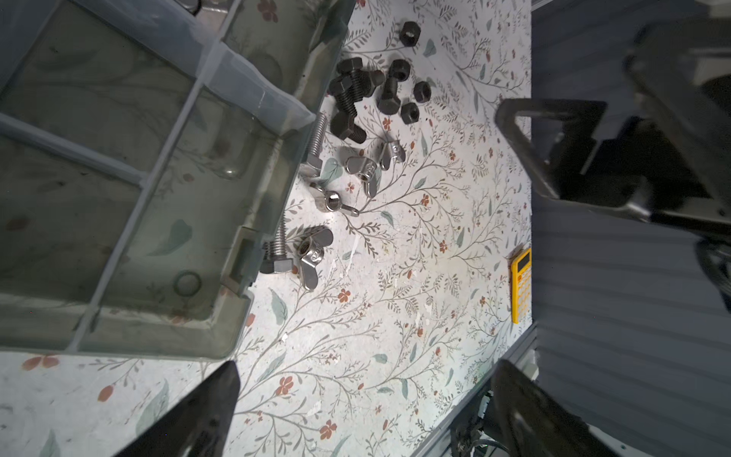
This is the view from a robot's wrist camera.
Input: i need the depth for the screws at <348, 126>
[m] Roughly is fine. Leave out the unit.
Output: 0.23
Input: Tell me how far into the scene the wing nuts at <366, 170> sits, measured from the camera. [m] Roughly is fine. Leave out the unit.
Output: 0.25
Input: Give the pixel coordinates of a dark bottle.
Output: Not in frame
